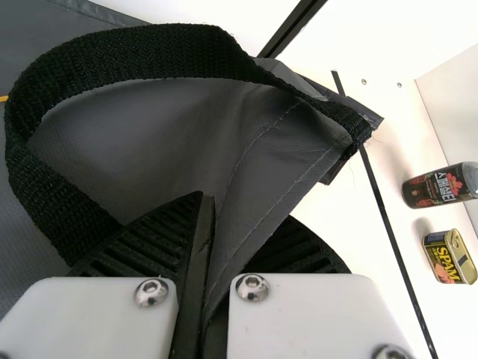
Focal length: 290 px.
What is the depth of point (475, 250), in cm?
65.6
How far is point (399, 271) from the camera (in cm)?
51.3
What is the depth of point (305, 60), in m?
0.53
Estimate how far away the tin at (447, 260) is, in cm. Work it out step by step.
Actual size: about 7.4 cm
Edge pixels: (432, 267), (468, 251)
Size in pixels = sqrt((468 - 432)^2 + (267 - 251)^2) = 39 px
Distance from the camera = focal length * actual size / size in pixels = 290 * 7.4 / 39 = 55.0 cm
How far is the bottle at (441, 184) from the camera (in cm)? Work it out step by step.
Actual size: about 6.3 cm
Edge pixels: (438, 169), (445, 203)
Size in pixels = sqrt((445 - 438)^2 + (203 - 169)^2) = 35 px
Distance from the camera = focal length * actual size / size in pixels = 290 * 6.3 / 35 = 52.2 cm
